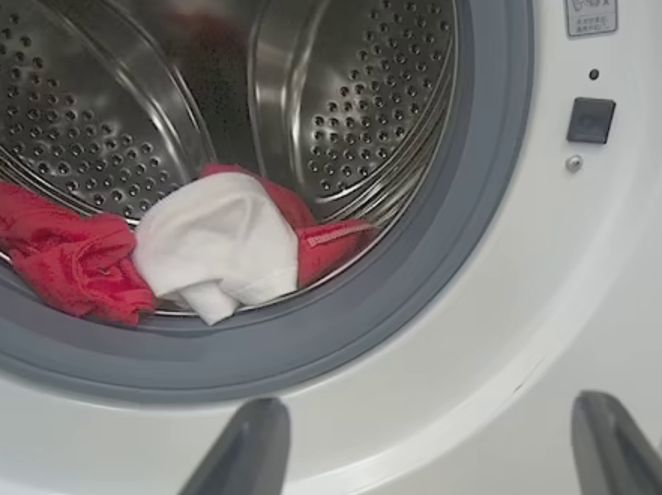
Question: Suppose a half-photo thumbnail must include the plain white soft cloth garment @ (218, 255). Which half, right or left, should it show?
Answer: left

Question: Relative to the plain white soft cloth garment @ (218, 255), is the camera's pointing error a leftward one?
Answer: no

